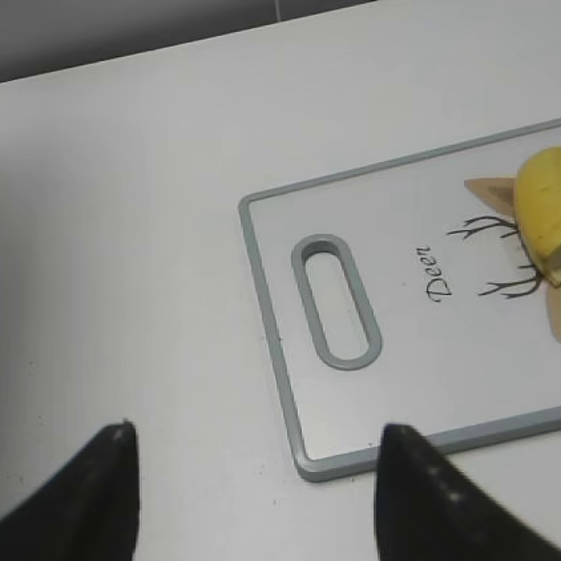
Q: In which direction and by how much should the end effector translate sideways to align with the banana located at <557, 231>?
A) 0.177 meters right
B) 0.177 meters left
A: A
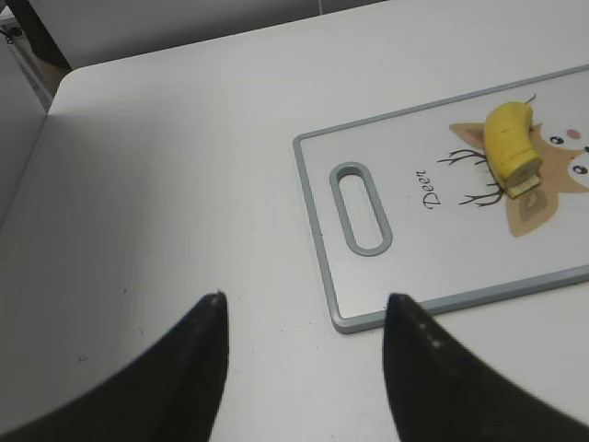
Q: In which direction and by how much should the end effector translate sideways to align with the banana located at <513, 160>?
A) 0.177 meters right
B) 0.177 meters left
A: A
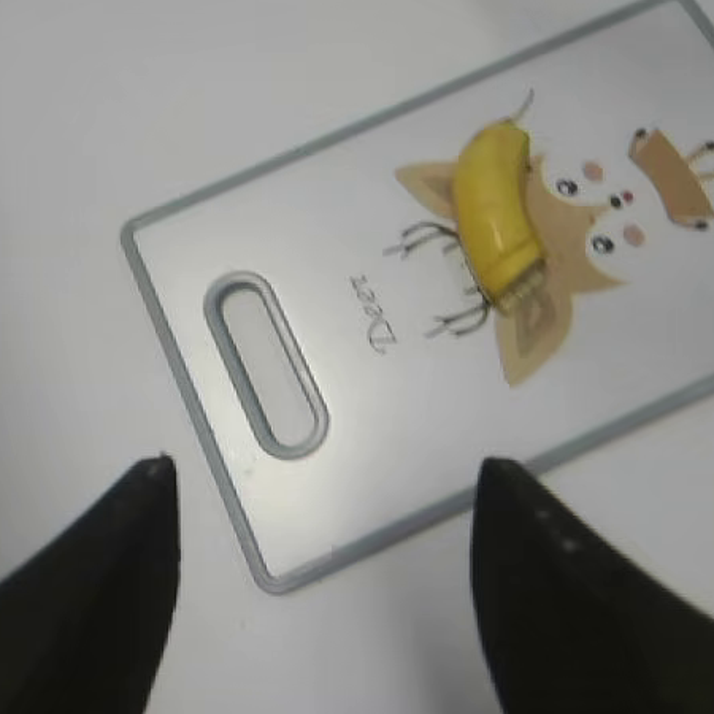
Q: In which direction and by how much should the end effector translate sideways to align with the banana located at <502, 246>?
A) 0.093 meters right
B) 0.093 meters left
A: A
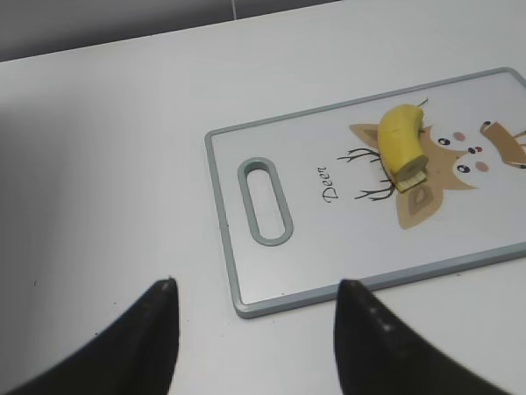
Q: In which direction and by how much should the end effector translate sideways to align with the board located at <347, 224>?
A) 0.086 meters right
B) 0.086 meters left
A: A
